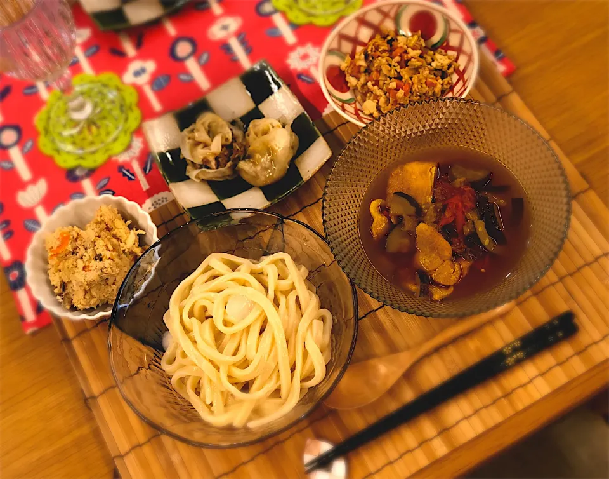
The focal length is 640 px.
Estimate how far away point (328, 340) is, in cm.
43.3
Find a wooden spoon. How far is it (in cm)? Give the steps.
Position in the image: (398, 364)
Edges: (325, 404), (514, 303)
Size in pixels = √((514 − 325)² + (404 − 303)²) = 214 px
Real size ≈ 14.8 cm
Depth = focal length × real size / size in pixels = 640 × 14.8 / 214 = 44.3 cm
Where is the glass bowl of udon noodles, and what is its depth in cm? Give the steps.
Position in the image: (232, 328)
Edges: (122, 394), (337, 265)
Size in pixels = √((337 − 122)² + (394 − 265)²) = 251 px
Real size ≈ 16.9 cm
Depth = focal length × real size / size in pixels = 640 × 16.9 / 251 = 43.1 cm
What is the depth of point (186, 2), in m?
0.60
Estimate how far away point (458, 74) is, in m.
0.51
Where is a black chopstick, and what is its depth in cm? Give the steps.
Position in the image: (457, 384)
Edges: (304, 469), (573, 319)
Size in pixels = √((573 − 304)² + (469 − 319)²) = 308 px
Real size ≈ 21.1 cm
Depth = focal length × real size / size in pixels = 640 × 21.1 / 308 = 43.8 cm
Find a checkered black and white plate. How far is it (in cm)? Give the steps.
Position in the image: (231, 108)
Edges: (161, 171), (308, 116)
Size in pixels = √((308 − 161)² + (171 − 116)²) = 157 px
Real size ≈ 12.8 cm
Depth = focal length × real size / size in pixels = 640 × 12.8 / 157 = 52.2 cm
